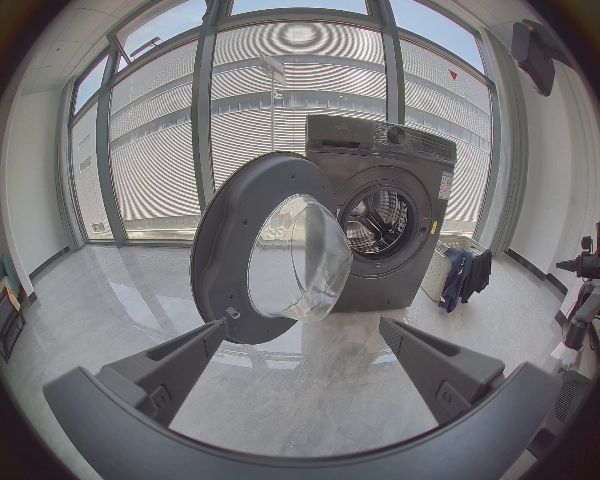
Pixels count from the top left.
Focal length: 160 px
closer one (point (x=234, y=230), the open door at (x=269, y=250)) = point (x=234, y=230)
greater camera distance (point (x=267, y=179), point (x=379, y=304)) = point (x=379, y=304)
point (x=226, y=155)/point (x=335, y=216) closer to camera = point (x=335, y=216)
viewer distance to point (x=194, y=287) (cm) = 21.3
